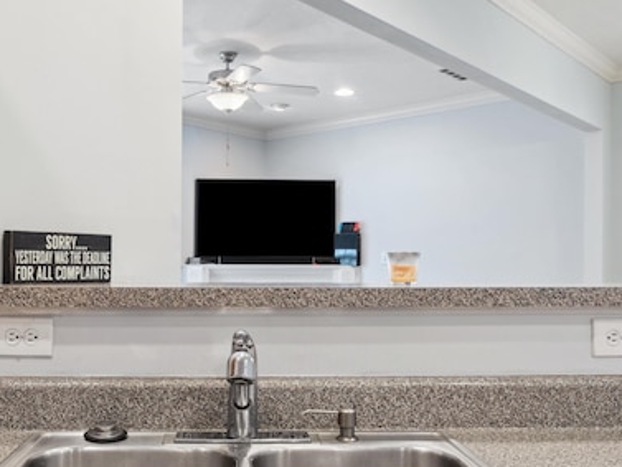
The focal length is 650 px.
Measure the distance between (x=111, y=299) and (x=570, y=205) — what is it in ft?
16.0

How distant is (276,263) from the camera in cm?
355

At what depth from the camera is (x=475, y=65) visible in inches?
134

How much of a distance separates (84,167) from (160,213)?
22cm

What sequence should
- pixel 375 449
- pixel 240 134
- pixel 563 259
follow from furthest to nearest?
pixel 240 134 > pixel 563 259 > pixel 375 449

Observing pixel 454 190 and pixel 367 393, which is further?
pixel 454 190

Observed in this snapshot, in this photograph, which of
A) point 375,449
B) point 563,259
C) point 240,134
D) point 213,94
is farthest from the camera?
point 240,134

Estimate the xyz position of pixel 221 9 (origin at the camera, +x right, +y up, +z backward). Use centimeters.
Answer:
(-53, 130, -383)

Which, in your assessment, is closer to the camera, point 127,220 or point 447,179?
point 127,220

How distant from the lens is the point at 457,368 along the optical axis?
1327 millimetres

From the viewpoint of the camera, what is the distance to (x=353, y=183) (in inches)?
263

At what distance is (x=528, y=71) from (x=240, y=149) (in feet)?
11.7

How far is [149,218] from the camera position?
1.53 m

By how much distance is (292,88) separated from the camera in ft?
14.9

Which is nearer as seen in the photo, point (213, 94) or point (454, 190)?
point (213, 94)

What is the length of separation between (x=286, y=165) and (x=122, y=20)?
5646 millimetres

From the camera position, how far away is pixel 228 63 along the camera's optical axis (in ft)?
15.6

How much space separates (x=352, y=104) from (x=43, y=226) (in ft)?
16.6

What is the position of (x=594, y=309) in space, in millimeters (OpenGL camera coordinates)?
(553, -152, -1352)

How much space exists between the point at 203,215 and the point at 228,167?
327cm

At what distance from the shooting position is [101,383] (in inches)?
46.3

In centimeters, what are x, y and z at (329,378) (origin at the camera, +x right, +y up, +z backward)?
(3, -29, -128)

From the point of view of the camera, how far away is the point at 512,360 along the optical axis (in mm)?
1344
